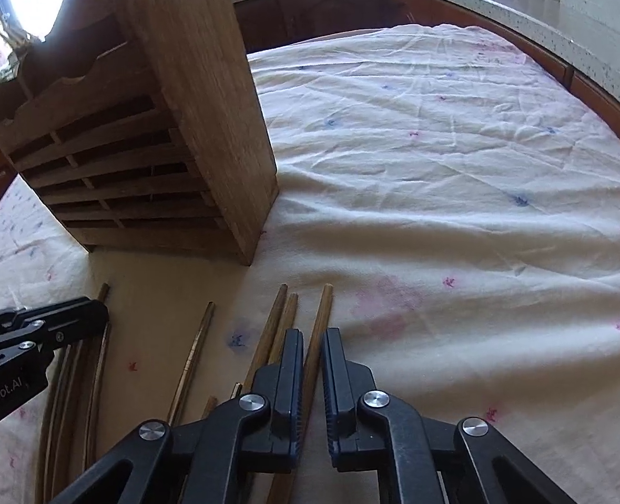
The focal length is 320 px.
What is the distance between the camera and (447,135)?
196 mm

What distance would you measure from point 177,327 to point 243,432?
3.58 inches

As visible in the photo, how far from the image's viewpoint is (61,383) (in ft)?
0.429

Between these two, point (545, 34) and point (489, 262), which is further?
point (545, 34)

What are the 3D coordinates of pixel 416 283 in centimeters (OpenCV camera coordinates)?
(4.6, 1.4, 13.6)

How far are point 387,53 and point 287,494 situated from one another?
38.1 cm

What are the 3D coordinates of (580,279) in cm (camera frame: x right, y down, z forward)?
(13.1, 1.3, 11.6)

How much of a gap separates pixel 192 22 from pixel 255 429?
0.430ft

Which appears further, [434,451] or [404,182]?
[404,182]

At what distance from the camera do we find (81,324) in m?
0.133

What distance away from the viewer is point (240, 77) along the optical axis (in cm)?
13.0

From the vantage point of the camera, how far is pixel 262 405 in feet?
0.244

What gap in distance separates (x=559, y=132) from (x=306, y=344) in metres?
0.240

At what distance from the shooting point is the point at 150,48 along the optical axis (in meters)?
0.076

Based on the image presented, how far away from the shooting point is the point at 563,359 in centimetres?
9.8

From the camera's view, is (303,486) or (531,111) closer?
(303,486)

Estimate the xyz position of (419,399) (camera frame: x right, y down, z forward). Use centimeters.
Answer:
(4.0, 5.4, 10.6)

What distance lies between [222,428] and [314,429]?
0.053 m

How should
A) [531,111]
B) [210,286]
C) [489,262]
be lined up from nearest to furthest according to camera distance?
[489,262]
[210,286]
[531,111]

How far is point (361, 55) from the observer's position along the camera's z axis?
30.5 centimetres

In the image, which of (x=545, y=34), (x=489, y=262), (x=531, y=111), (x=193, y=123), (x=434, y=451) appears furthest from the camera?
(x=545, y=34)

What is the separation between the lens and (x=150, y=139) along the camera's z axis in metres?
0.107

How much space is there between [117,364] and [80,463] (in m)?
0.059
